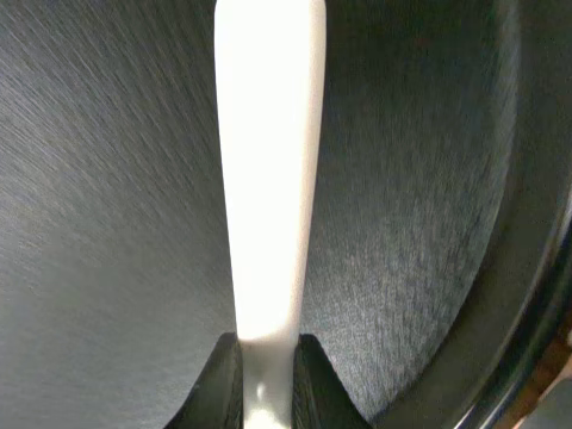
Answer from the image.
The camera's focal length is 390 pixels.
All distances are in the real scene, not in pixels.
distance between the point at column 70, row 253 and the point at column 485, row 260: 13 centimetres
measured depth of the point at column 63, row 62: 11 centimetres
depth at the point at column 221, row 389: 7 centimetres
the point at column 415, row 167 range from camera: 11 centimetres
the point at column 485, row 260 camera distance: 12 centimetres
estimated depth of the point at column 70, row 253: 12 centimetres
